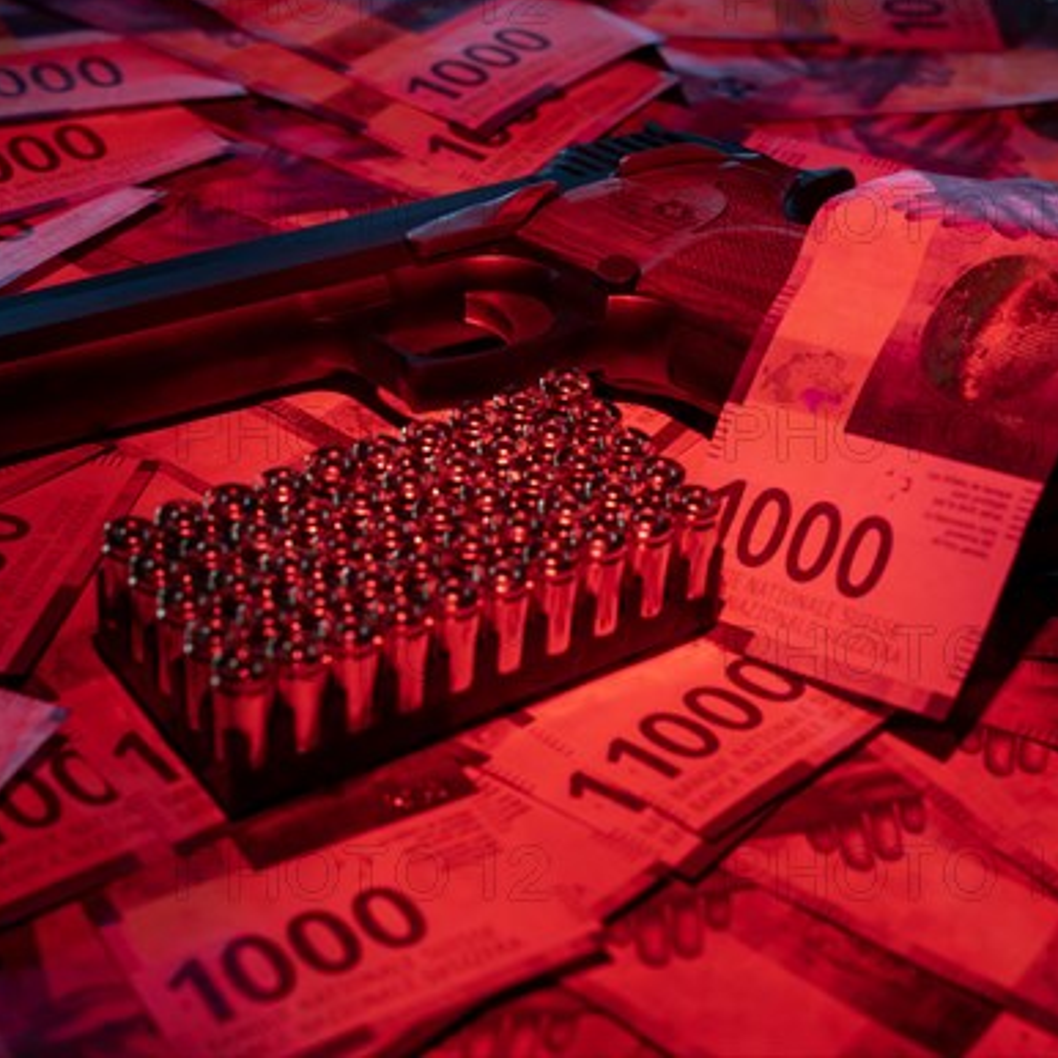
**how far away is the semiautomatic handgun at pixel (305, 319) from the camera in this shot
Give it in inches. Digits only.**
18

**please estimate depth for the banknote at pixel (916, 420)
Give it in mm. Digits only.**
417

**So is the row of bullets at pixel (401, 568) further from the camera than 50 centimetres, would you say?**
No

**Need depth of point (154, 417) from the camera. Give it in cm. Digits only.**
45

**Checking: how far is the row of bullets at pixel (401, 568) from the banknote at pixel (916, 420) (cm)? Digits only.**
9

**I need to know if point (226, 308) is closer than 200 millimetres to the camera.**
No

